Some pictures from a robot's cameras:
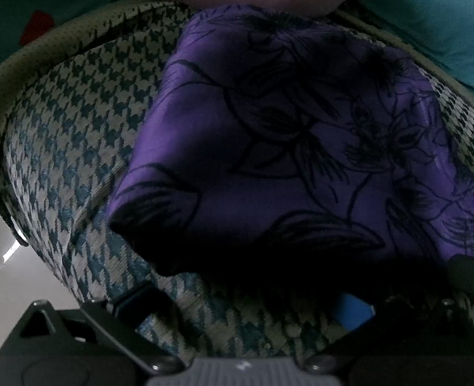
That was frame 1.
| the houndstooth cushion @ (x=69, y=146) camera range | 7.3 in. |
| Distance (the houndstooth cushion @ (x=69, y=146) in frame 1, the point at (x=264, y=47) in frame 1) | 6.6 in. |
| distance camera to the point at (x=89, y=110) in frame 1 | 8.0 in. |
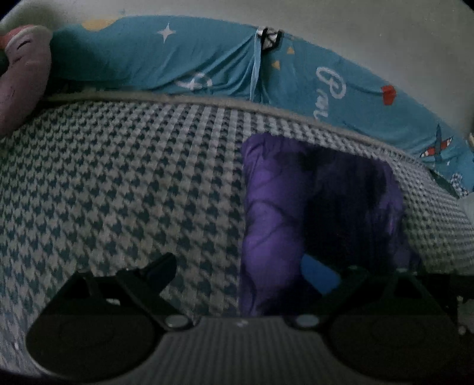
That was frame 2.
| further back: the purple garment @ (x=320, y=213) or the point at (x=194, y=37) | The point at (x=194, y=37). |
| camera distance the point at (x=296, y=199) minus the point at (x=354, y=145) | -9.4 in. |
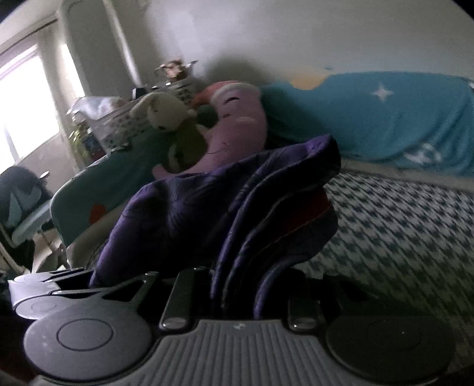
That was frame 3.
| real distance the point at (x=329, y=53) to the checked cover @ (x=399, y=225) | 16.1 in. |
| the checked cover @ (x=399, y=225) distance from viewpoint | 8.9 in. |
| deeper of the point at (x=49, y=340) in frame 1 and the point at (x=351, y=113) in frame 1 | The point at (x=351, y=113) in frame 1. |
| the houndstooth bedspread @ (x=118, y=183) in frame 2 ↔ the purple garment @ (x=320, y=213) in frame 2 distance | 9.0 in. |
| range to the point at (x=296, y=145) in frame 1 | 5.6 in. |
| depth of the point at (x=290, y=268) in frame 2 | 6.0 in. |
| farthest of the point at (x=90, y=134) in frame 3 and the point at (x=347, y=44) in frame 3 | The point at (x=90, y=134) in frame 3. |
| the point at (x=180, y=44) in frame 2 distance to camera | 13.5 in. |
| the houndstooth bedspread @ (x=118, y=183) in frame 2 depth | 9.3 in. |
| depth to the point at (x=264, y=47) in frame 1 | 6.7 in. |
